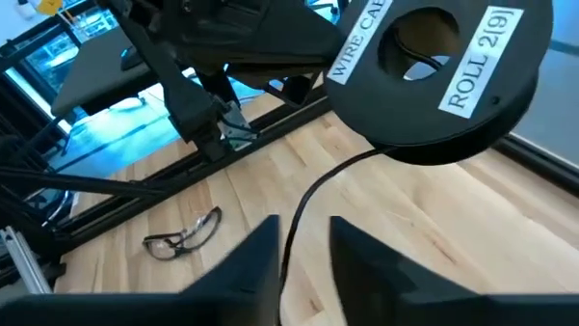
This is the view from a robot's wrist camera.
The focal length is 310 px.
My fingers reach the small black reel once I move 3.7 cm to the right, 4.0 cm up and 0.5 cm back.
